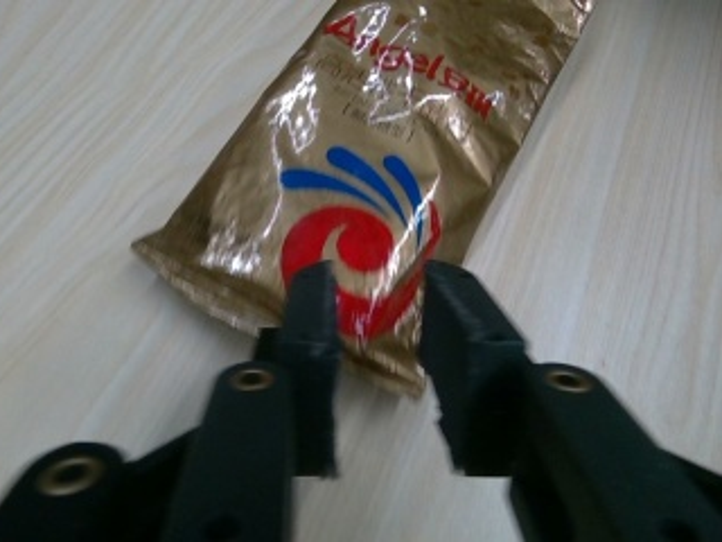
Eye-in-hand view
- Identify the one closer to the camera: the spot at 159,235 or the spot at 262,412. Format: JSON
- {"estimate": "spot at 262,412"}
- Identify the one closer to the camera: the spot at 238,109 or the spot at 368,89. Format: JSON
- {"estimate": "spot at 368,89"}
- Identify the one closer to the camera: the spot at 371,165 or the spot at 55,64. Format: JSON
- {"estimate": "spot at 371,165"}
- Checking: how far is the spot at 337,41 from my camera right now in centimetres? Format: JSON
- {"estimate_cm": 17.3}
